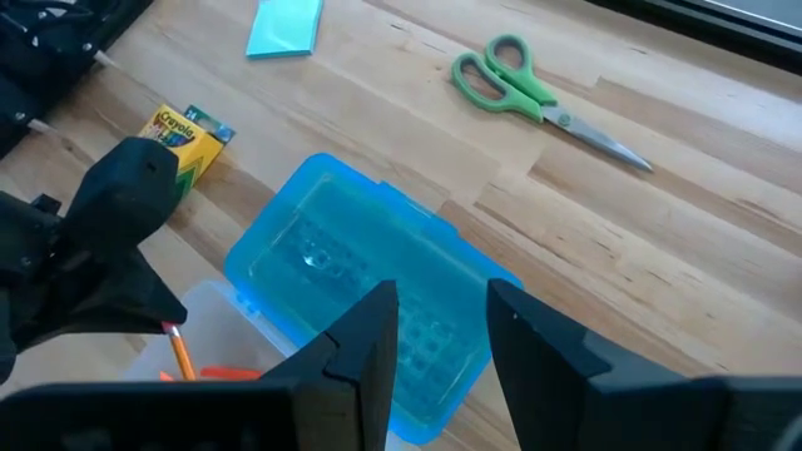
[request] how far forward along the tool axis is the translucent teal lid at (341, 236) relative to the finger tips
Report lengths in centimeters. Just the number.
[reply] 23.5
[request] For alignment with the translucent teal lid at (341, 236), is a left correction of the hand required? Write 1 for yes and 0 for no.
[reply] 1
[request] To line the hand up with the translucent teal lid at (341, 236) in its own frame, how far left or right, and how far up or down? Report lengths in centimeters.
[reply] left 7.1 / down 7.8
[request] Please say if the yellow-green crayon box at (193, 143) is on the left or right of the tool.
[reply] left
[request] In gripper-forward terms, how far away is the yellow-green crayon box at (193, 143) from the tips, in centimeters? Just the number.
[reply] 30.0
